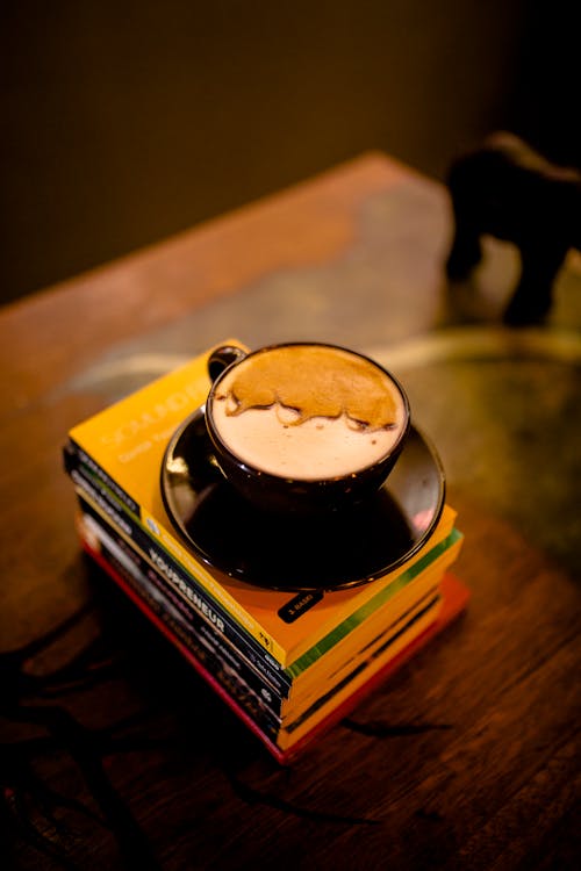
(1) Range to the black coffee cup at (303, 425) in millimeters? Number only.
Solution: 575
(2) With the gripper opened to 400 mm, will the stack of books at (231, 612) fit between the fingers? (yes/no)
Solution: yes
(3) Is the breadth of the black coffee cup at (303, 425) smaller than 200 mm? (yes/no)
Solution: yes
